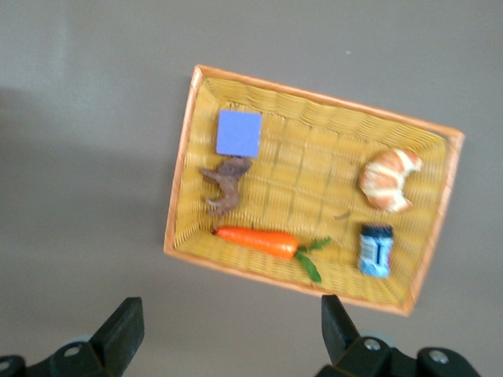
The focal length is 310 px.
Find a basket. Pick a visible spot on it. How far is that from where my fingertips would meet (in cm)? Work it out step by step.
Where the fingertips would meet: at (233, 300), depth ≈ 16.4 cm
Basket: at (299, 190), depth ≈ 50.2 cm
Ahead = object depth - fingertip depth = 50.2 - 16.4 = 33.8 cm
Right of the fingertips ≈ 8.7 cm
Down from the fingertips ≈ -5.9 cm
Total distance = √(ahead² + right² + down²) = √(33.8² + 8.7² + (-5.9)²) = 35.4 cm
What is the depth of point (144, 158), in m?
0.505
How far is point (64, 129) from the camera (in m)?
0.503
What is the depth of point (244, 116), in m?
0.423
